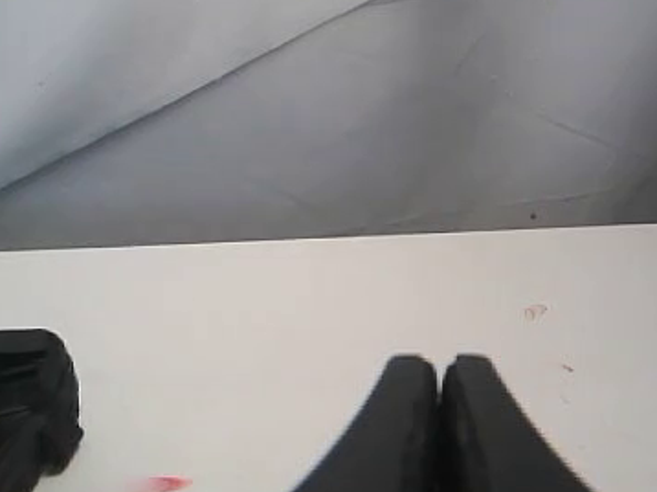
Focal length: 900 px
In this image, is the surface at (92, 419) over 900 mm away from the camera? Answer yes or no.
no
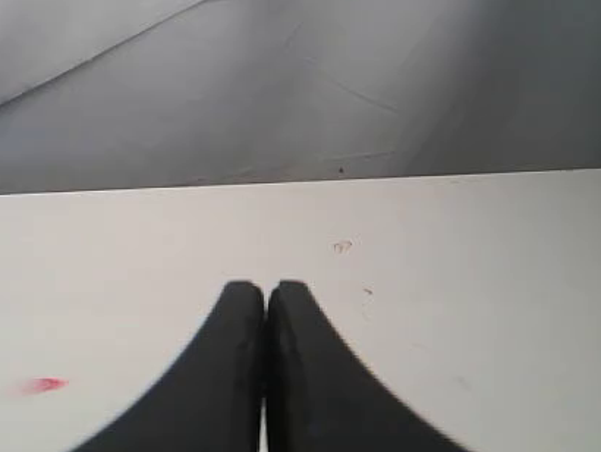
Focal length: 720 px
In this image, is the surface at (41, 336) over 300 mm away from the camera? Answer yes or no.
yes
